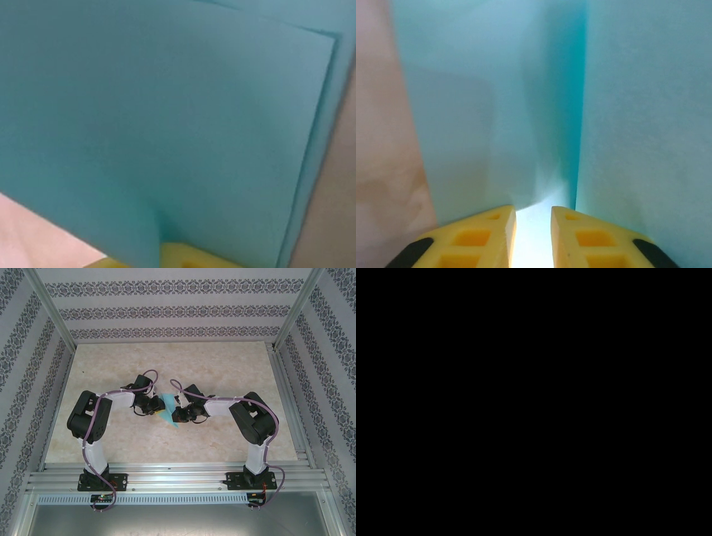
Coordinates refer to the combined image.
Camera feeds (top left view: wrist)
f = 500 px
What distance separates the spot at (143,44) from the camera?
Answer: 88 mm
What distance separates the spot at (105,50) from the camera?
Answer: 92 mm
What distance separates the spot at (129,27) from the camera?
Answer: 89 mm
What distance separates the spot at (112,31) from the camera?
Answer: 91 mm
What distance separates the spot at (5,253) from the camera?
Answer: 135 mm
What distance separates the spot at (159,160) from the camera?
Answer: 92 mm
